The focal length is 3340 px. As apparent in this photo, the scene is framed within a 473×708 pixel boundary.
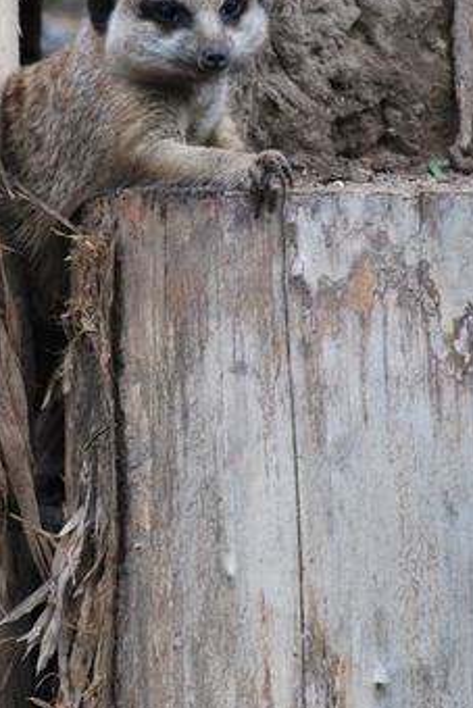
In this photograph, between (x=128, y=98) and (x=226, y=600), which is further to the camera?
(x=128, y=98)

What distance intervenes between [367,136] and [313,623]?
11.7ft

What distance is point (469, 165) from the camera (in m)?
11.3

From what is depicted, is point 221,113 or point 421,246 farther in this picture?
point 221,113

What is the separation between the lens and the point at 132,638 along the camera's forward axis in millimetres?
8524

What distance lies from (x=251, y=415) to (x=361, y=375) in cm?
31

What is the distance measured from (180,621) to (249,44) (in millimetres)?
2710

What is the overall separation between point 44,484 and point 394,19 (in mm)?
1965

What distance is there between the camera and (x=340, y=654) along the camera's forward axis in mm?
8054

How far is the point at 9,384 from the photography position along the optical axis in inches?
373

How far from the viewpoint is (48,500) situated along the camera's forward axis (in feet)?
36.4

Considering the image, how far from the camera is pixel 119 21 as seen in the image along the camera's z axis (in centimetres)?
1047

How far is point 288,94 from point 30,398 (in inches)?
59.5

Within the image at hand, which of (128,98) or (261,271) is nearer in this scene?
(261,271)

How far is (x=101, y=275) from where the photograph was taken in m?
8.76

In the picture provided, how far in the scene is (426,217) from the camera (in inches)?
316

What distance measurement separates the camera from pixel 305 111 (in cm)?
1128

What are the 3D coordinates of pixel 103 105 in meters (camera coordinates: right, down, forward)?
(-0.42, -0.78, 10.39)

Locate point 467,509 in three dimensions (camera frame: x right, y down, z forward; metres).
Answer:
(0.55, 0.37, 8.00)

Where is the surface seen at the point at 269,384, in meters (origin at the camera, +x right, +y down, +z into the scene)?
(0.08, 0.07, 8.16)

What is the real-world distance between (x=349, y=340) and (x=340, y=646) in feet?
2.42
